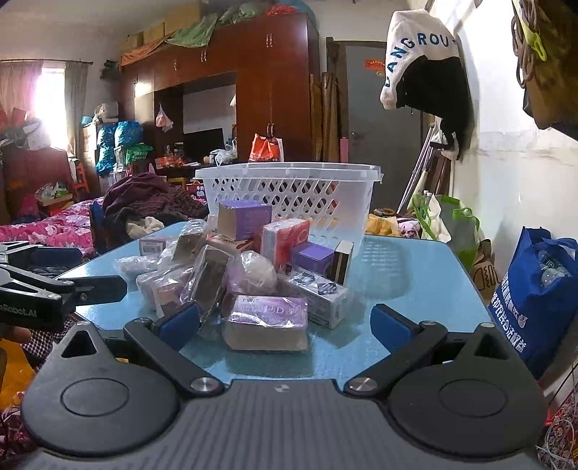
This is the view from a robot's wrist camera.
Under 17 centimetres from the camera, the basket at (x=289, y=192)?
no
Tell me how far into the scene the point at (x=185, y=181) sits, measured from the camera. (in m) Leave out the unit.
2.819
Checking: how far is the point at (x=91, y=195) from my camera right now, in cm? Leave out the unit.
287.6
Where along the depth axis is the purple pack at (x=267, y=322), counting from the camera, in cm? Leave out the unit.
19.3
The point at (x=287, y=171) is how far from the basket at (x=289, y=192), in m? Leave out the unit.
0.030
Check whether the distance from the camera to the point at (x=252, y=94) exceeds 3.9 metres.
no
